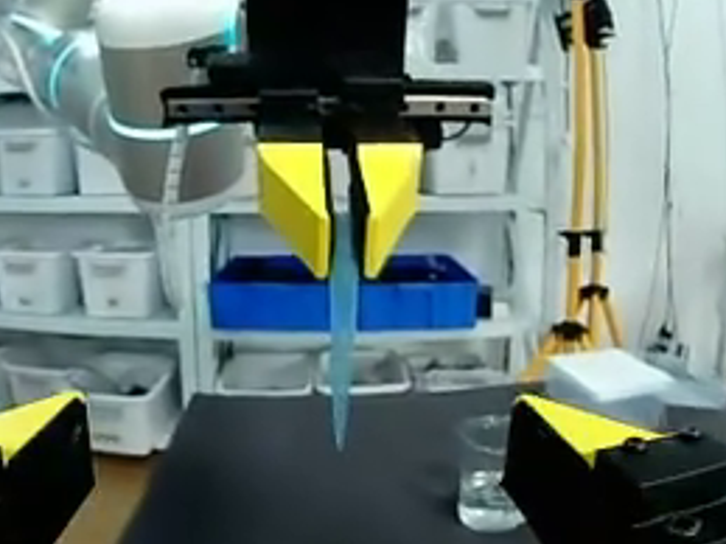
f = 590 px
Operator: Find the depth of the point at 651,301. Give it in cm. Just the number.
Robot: 254.8
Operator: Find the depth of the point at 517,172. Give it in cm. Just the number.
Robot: 223.2
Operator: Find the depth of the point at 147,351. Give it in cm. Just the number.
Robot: 214.8
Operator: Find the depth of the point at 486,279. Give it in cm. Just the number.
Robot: 245.6
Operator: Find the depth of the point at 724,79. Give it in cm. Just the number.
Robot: 244.9
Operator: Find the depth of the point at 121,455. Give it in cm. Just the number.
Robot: 195.4
